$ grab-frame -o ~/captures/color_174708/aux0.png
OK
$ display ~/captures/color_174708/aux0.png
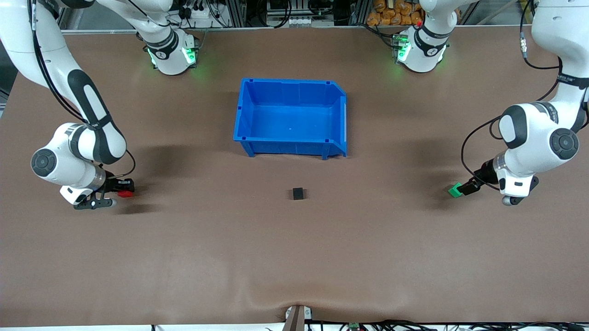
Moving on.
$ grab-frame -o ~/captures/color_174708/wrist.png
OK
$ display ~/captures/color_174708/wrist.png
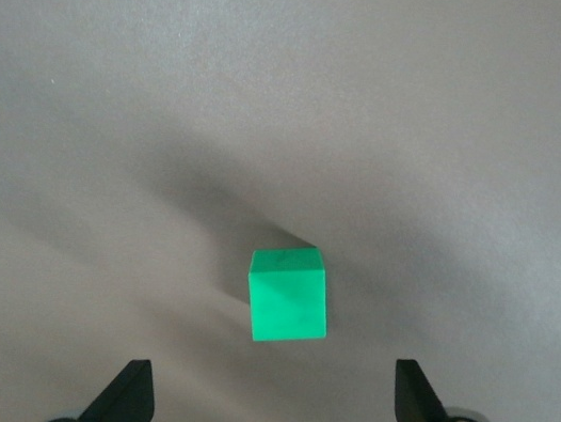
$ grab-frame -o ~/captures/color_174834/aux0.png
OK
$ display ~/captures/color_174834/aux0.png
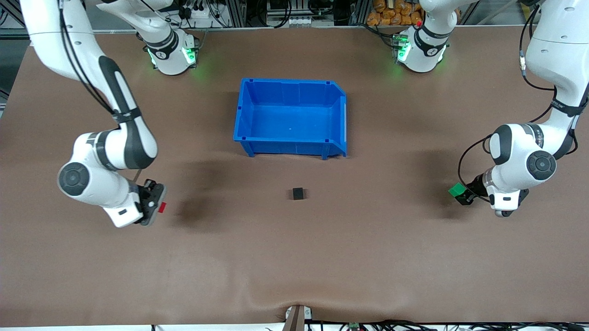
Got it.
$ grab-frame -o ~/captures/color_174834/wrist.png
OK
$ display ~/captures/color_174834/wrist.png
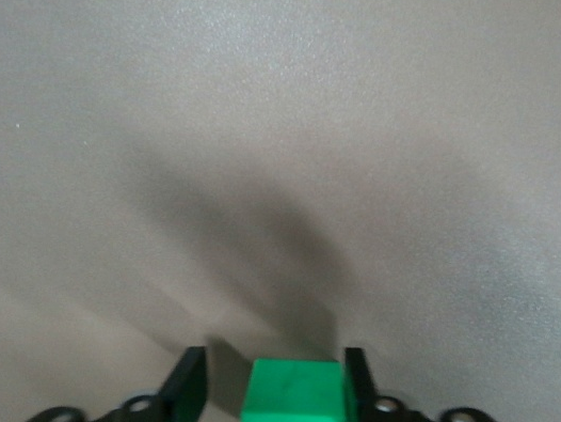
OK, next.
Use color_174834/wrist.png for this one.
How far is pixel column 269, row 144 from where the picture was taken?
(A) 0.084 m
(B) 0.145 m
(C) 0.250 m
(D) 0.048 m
B
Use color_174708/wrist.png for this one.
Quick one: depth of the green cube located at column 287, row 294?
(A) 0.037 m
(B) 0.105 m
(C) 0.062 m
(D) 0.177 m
D
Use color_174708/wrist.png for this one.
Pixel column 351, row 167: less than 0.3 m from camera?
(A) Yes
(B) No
A
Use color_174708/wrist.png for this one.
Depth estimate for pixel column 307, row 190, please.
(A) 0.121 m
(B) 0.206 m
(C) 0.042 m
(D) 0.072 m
B
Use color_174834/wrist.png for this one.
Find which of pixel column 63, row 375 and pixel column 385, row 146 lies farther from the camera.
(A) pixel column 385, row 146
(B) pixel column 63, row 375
B
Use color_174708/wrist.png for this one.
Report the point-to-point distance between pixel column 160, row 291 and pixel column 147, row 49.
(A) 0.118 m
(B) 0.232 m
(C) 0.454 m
A
